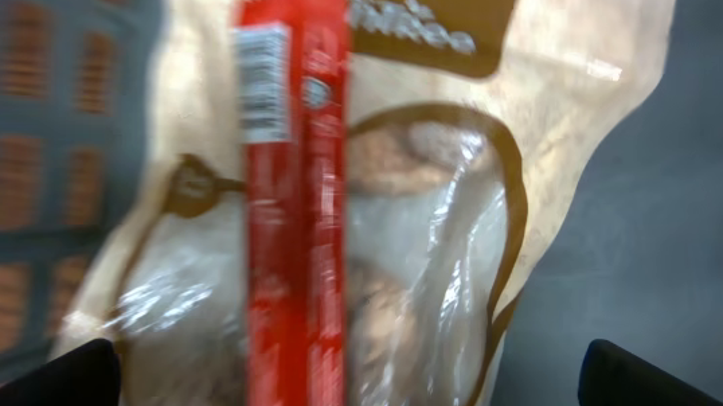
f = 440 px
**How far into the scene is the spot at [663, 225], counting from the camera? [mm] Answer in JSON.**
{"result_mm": 137}

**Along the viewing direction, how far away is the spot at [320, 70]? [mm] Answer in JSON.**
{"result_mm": 113}

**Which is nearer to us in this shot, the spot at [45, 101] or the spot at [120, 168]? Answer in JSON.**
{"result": "spot at [45, 101]"}

